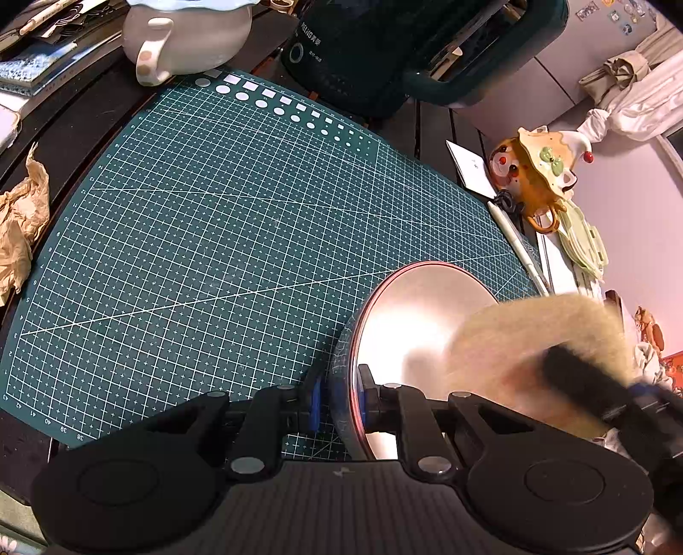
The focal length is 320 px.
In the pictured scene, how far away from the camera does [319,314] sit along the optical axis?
182 millimetres

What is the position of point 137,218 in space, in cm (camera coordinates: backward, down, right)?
(-14.5, -4.3, -11.3)

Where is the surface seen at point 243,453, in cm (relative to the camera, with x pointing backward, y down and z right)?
(-6.2, 3.4, -2.2)

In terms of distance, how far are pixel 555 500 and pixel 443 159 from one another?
34.4cm

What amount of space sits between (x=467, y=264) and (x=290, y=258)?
164mm

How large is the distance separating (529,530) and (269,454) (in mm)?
55

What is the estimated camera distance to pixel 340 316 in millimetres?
188

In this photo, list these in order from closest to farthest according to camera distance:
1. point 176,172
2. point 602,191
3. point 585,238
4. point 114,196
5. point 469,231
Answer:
point 114,196, point 176,172, point 469,231, point 585,238, point 602,191

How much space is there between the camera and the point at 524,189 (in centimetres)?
31.5

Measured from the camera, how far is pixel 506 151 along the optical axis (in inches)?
12.63

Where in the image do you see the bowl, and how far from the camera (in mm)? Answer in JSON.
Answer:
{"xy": [409, 316], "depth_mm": 149}

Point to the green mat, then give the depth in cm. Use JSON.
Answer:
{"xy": [213, 222], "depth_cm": 16.7}

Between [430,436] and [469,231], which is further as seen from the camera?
[469,231]

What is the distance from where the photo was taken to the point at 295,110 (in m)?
0.228

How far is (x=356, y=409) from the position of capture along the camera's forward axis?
3.92 inches

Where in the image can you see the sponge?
(542, 341)

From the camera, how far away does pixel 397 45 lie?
20.1cm

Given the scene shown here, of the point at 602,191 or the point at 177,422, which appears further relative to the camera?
the point at 602,191

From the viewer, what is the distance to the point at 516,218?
1.150ft
